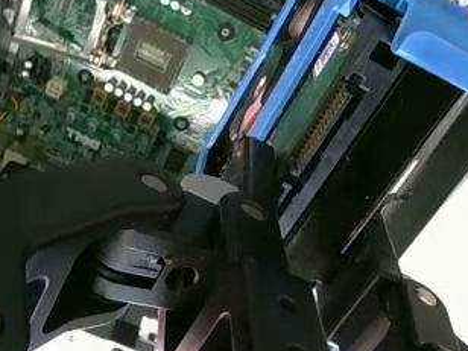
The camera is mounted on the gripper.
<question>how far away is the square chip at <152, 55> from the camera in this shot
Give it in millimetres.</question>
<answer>around 413 millimetres</answer>
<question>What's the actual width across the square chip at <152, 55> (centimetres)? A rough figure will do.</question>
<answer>around 4 centimetres</answer>
